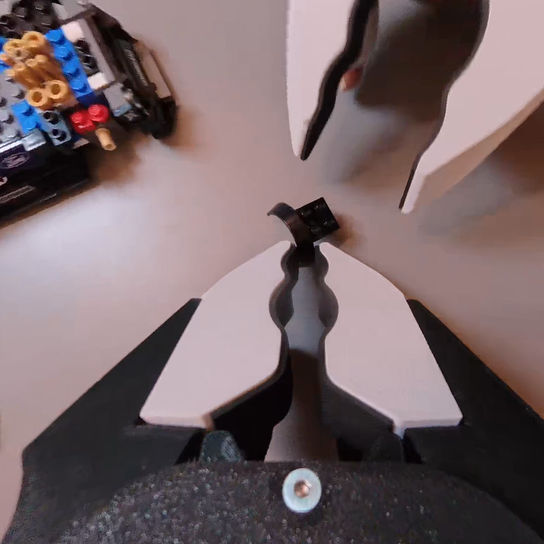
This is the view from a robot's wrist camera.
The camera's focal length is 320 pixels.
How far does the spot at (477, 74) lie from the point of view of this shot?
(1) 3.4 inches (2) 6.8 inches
(1) 3.4 inches
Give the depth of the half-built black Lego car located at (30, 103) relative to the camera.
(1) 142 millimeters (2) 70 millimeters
(1) 142 millimeters
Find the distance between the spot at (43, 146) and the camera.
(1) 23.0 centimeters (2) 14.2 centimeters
(2) 14.2 centimeters
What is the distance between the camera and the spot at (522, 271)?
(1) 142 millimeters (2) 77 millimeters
(1) 142 millimeters
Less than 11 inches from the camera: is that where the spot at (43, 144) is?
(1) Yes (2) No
(1) Yes
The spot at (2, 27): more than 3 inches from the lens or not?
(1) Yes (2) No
(1) Yes
